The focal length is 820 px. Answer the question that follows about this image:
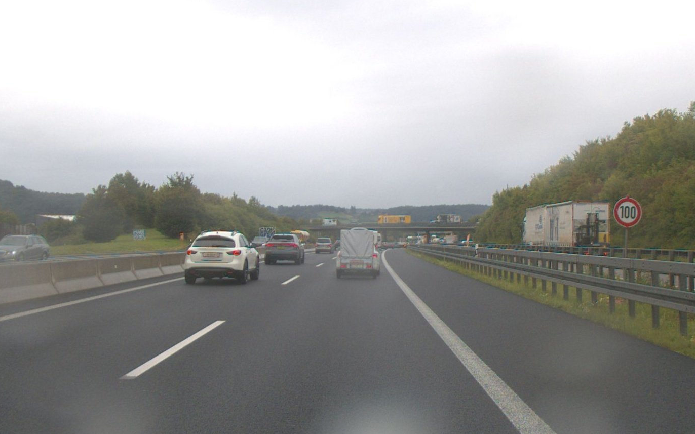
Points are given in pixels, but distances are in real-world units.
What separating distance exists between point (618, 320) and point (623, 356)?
4677 mm

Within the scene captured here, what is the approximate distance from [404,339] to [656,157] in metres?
67.3

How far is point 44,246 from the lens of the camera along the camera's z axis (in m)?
44.5

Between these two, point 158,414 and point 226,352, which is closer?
point 158,414

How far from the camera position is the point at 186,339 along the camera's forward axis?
40.2ft

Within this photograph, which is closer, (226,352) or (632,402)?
(632,402)

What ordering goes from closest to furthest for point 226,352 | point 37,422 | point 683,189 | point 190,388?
1. point 37,422
2. point 190,388
3. point 226,352
4. point 683,189

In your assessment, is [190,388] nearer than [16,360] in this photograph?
Yes

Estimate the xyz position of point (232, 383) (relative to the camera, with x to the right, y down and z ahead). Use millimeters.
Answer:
(-1230, 1695, 8737)

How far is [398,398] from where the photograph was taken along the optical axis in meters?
7.85

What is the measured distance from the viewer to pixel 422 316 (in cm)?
1608

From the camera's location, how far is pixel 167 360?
10.1 m

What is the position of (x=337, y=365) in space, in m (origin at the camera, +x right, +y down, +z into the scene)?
(-0.12, 1.71, 9.83)

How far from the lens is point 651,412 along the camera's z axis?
7.25m

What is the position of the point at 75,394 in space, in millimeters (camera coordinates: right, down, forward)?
(-2613, 1626, 7916)

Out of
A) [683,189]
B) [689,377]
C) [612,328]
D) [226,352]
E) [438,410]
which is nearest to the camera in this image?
[438,410]

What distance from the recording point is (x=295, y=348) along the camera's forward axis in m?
11.3

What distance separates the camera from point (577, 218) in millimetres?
54240

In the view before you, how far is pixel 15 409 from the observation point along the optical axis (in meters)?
7.14

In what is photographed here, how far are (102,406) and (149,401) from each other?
0.42m

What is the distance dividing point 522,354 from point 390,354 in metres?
1.76

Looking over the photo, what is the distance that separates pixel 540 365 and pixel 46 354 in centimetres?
628

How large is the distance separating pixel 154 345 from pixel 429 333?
4.36 meters
